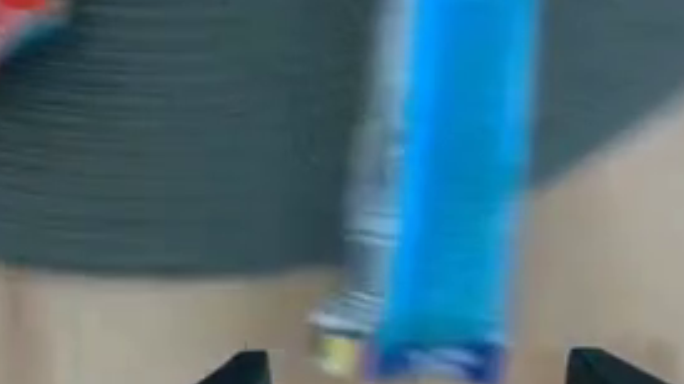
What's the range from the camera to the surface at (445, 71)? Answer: 6.5 inches from the camera.
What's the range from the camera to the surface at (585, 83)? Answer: 7.1 inches from the camera.
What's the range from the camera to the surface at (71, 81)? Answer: 7.5 inches from the camera.
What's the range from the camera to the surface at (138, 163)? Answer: 7.3 inches from the camera.
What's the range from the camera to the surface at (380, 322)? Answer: 6.2 inches from the camera.
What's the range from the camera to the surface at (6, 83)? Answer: 7.5 inches from the camera.
